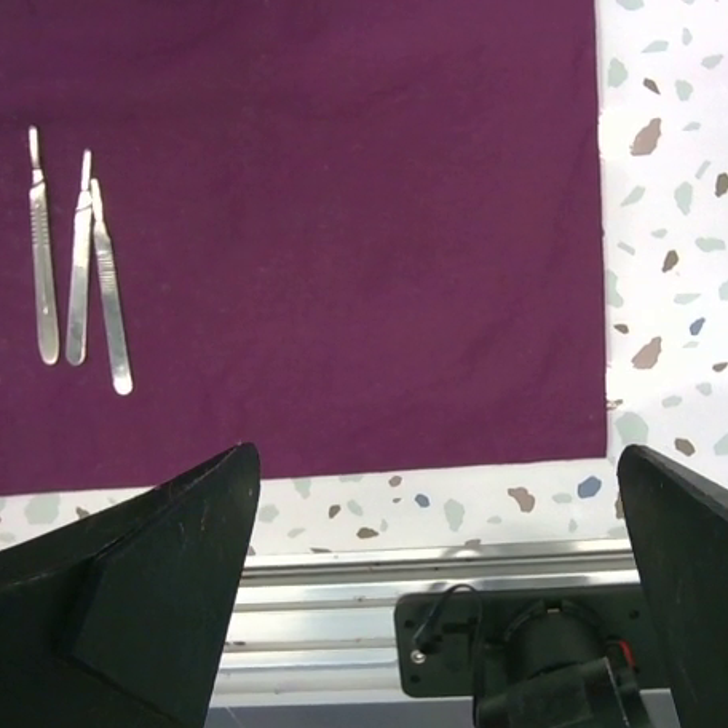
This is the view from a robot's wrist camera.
The separation between the fingertips and the thin silver instrument at pixel (39, 193) measures 33.6 centimetres.
